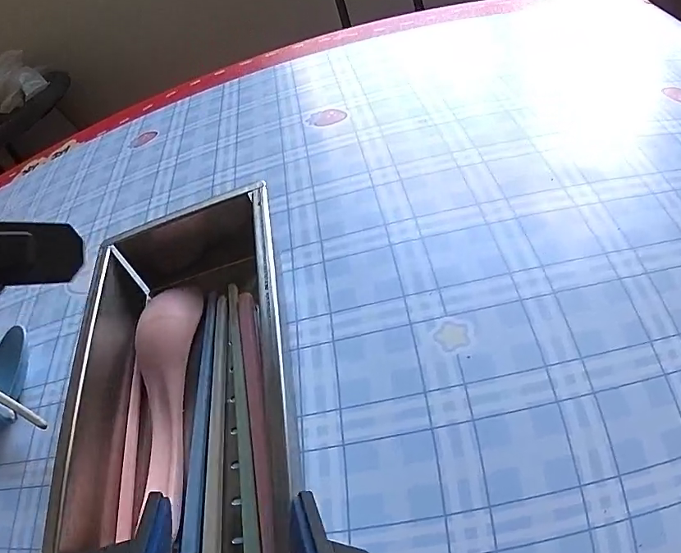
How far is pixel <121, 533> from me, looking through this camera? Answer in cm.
Close to 17.2 centimeters.

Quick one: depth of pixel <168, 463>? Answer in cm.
Close to 19.2 centimeters.

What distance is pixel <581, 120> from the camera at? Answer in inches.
11.6 inches.

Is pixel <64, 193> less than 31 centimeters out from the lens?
no

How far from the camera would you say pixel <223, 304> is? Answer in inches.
Somewhere near 9.8 inches.

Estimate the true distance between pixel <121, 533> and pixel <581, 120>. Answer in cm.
approx 34.9 centimeters

